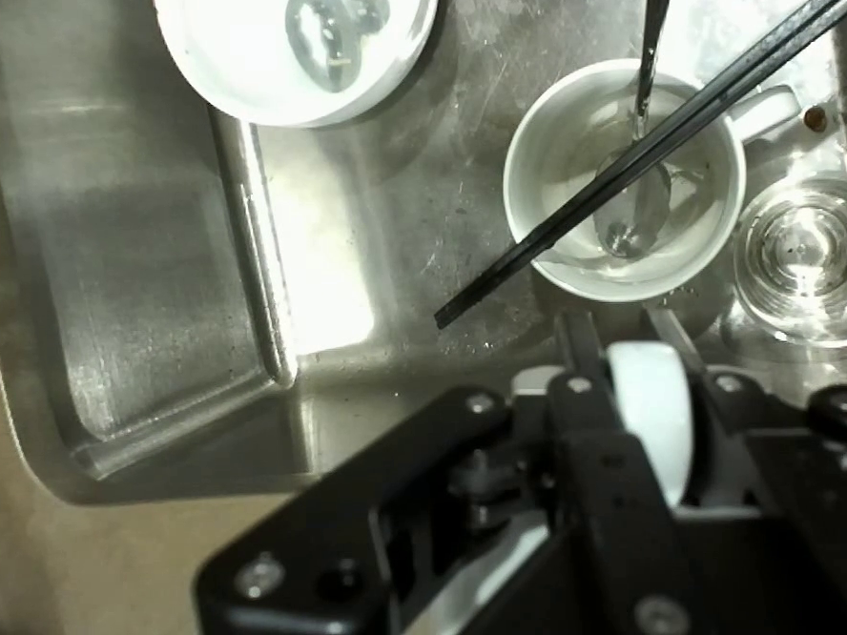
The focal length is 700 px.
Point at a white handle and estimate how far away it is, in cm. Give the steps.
Pixel: (771, 107)
Endpoints: (733, 127), (794, 95)
Apparent size = √((794 − 733)² + (127 − 95)²) = 69 px
Real size ≈ 3.0 cm
Depth = focal length × real size / apparent size = 700 × 3.0 / 69 = 30.4 cm
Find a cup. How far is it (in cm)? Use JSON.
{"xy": [571, 133], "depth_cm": 35.1}
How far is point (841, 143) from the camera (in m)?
0.35
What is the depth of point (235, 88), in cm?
40.8
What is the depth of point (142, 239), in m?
0.39
